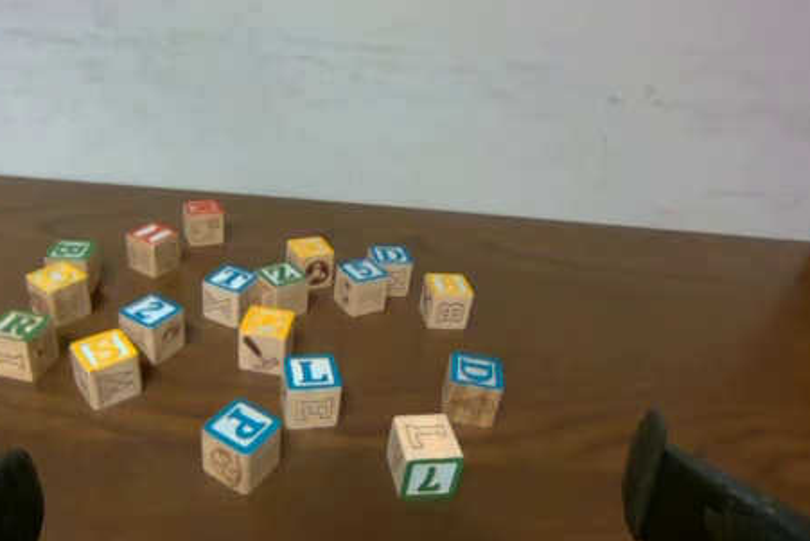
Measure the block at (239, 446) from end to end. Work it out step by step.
Real span: about 4.1 cm
Edges: (221, 481), (260, 408)
Span in pixels = sqrt((260 - 221)^2 + (481 - 408)^2) = 83 px
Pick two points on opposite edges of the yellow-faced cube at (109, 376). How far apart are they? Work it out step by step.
Real span: about 4.1 cm
Edges: (96, 335), (118, 401)
Span in pixels = sqrt((118 - 96)^2 + (401 - 335)^2) = 70 px
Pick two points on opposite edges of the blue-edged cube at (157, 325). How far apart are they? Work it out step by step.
Real span: about 4.1 cm
Edges: (136, 300), (178, 350)
Span in pixels = sqrt((178 - 136)^2 + (350 - 300)^2) = 65 px
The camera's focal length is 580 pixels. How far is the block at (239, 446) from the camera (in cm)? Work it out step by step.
Distance = focal length * real span / span in pixels = 580 * 4.1 / 83 = 28.7 cm
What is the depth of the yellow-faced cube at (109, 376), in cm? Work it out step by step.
Distance = focal length * real span / span in pixels = 580 * 4.1 / 70 = 34.0 cm
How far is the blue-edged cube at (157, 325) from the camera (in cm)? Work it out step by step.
Distance = focal length * real span / span in pixels = 580 * 4.1 / 65 = 36.6 cm
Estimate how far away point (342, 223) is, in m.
0.578
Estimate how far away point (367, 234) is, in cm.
56.2
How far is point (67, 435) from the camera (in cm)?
31.7
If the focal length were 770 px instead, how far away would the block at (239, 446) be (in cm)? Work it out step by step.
Distance = focal length * real span / span in pixels = 770 * 4.1 / 83 = 38.0 cm
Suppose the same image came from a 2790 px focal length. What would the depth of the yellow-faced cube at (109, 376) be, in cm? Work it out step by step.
Distance = focal length * real span / span in pixels = 2790 * 4.1 / 70 = 163.4 cm
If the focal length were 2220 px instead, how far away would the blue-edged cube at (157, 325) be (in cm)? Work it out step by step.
Distance = focal length * real span / span in pixels = 2220 * 4.1 / 65 = 140.0 cm
